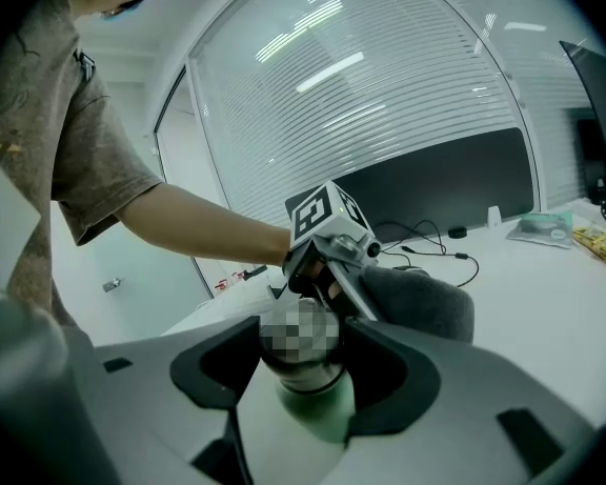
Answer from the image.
1. Quick one: depth of the cloth at 416,301? A rough figure will do.
87 mm.
2. Quick one: depth of the surface at 417,199? A rough figure will do.
378 mm.
3. Quick one: depth of the surface at 395,130? A rough figure will do.
379 mm.
4. Quick one: depth of the surface at 314,224? A rough figure will do.
151 mm.
5. Quick one: depth of the surface at 390,164? A rough figure will do.
378 mm.
